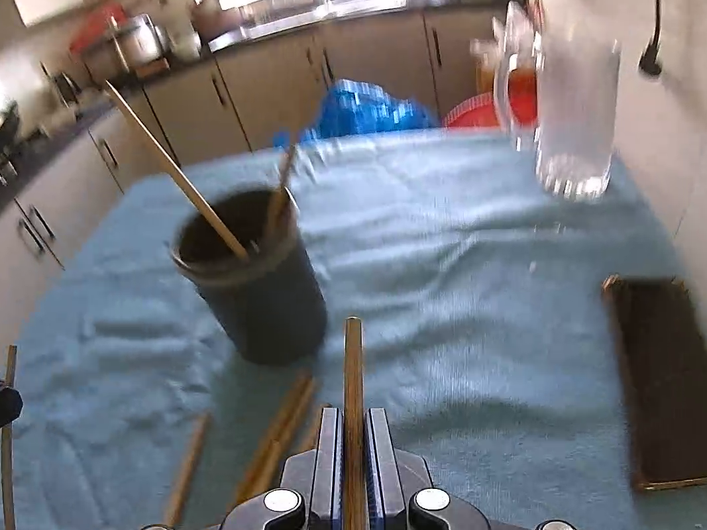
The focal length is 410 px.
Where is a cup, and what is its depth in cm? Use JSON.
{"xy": [266, 300], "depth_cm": 23.9}
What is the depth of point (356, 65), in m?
1.177
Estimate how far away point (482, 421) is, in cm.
22.7
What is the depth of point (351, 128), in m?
0.782
